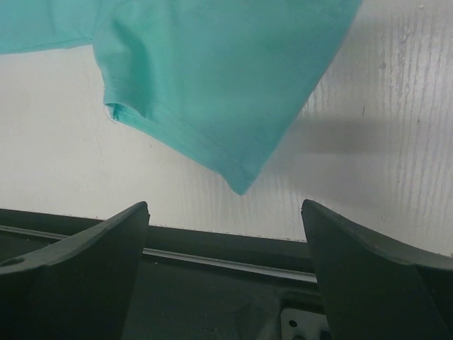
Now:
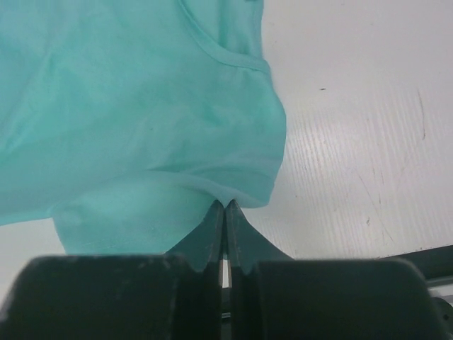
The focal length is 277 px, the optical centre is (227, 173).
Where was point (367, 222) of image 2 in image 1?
out of view
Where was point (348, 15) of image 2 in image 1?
out of view
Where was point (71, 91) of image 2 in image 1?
out of view
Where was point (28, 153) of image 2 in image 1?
out of view
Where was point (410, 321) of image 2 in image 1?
on the gripper
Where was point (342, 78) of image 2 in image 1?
out of view
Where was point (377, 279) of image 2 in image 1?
on the gripper
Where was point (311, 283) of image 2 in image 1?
on the gripper
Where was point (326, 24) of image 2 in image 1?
out of view
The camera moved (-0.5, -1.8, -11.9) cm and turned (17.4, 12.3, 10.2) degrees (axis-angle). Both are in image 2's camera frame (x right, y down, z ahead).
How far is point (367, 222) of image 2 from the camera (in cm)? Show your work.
In image 1: out of view, so can't triangulate
Depth by eye ≈ 28.1 cm
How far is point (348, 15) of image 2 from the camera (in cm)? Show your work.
In image 1: out of view, so can't triangulate
Depth by eye ≈ 26.8 cm
